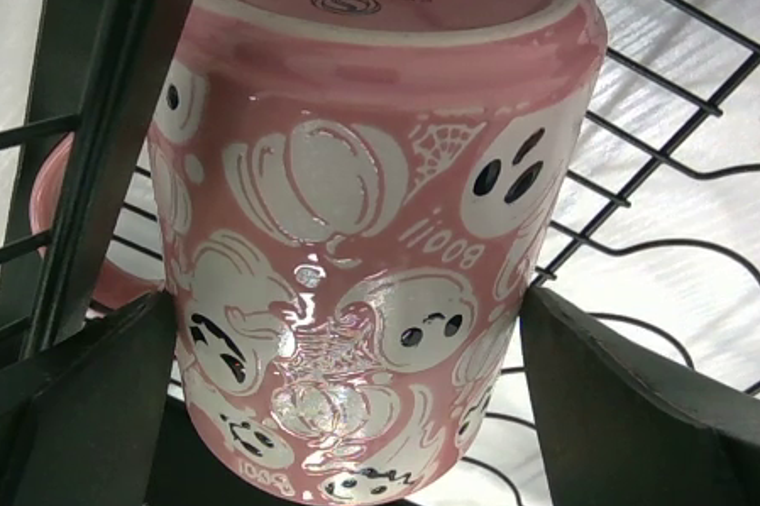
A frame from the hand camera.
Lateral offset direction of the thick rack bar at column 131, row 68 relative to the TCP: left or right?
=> Looks like left.
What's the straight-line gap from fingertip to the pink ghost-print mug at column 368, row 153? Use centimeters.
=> It measures 6.6 centimeters.
